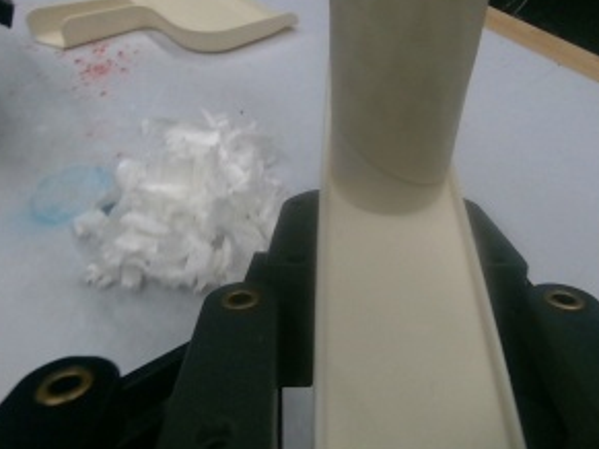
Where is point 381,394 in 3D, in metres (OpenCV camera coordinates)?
(0.012, 0.025, 0.066)

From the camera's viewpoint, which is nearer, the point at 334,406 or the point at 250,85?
the point at 334,406

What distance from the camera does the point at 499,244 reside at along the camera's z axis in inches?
3.38

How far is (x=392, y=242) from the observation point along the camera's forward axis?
0.274 feet

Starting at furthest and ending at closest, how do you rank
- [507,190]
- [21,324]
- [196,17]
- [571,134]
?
1. [196,17]
2. [571,134]
3. [507,190]
4. [21,324]

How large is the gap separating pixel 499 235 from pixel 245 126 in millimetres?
236

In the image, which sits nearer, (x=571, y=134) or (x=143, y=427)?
(x=143, y=427)

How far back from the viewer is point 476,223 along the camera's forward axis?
9.0 centimetres

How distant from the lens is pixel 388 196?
8.7 cm

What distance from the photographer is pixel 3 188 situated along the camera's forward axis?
26.0cm

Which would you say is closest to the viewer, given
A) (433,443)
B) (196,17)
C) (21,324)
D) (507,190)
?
(433,443)

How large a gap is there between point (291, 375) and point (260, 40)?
1.170ft

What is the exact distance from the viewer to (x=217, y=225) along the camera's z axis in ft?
0.785

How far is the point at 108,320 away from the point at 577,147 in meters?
0.317

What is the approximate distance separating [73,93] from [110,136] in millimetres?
58

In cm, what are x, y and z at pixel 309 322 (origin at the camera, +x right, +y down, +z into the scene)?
(0.2, 1.7, 7.9)

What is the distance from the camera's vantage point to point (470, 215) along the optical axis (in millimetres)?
91

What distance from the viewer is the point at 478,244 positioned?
0.086 meters

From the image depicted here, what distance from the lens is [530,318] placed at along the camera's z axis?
0.068 meters

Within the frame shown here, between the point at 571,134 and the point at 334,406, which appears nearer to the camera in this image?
the point at 334,406

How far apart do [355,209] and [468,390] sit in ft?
0.129

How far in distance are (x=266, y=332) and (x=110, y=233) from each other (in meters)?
0.195

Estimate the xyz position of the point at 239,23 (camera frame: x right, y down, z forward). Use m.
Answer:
(-0.052, -0.177, 0.396)
